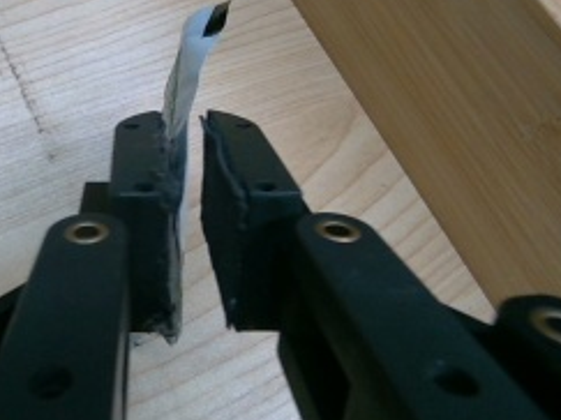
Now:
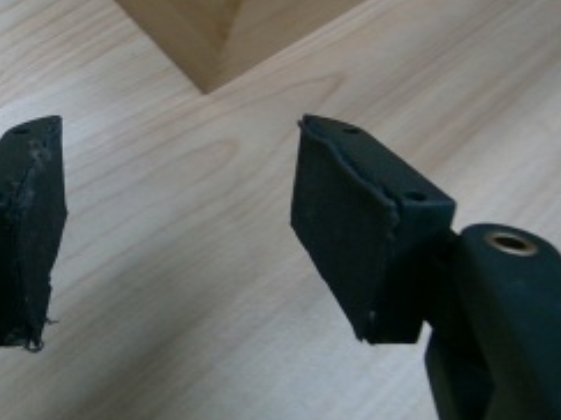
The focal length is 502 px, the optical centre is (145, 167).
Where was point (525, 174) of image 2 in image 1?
out of view
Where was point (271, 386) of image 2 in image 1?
out of view
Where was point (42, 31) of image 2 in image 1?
hidden
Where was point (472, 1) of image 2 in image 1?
out of view
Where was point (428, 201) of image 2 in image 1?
on the gripper
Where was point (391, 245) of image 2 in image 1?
on the gripper
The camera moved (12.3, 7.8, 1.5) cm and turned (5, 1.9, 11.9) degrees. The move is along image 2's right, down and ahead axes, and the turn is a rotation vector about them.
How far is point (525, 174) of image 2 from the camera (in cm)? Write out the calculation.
Same point in image 1: out of view, so can't triangulate
Depth ~ 15.7 cm
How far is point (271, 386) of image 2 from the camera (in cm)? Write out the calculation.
Same point in image 1: out of view, so can't triangulate
Depth ~ 11.6 cm
